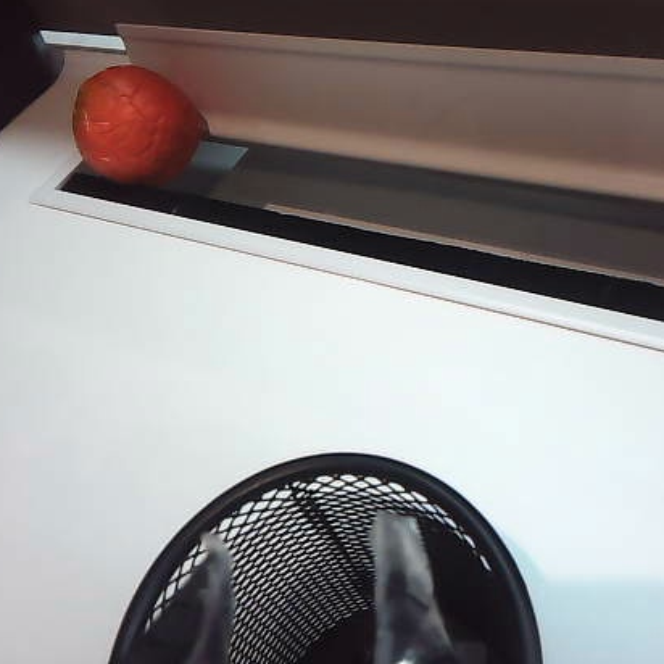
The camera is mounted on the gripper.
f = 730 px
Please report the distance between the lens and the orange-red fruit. 16.9 inches.
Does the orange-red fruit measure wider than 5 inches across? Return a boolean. False
